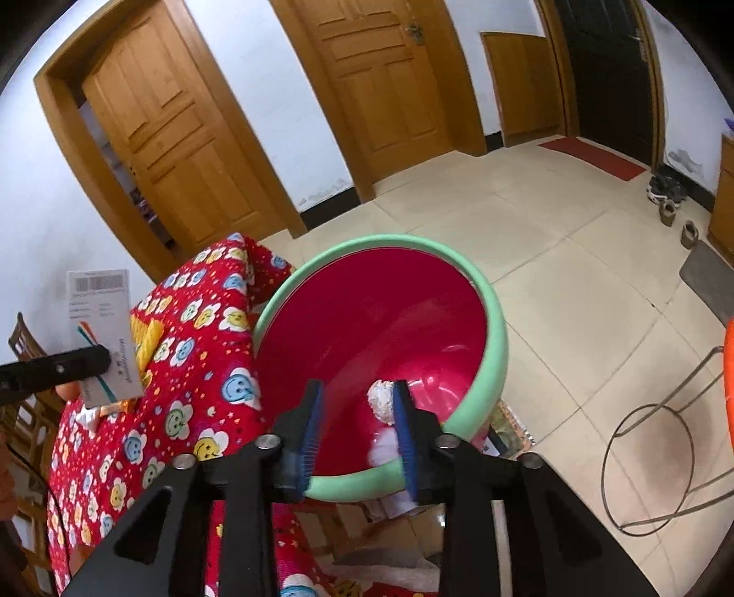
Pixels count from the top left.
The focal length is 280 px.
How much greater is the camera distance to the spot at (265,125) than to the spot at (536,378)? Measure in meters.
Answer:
around 0.498 metres
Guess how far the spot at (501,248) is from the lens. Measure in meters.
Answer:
around 0.966 metres
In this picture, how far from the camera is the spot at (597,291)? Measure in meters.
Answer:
around 0.682 metres
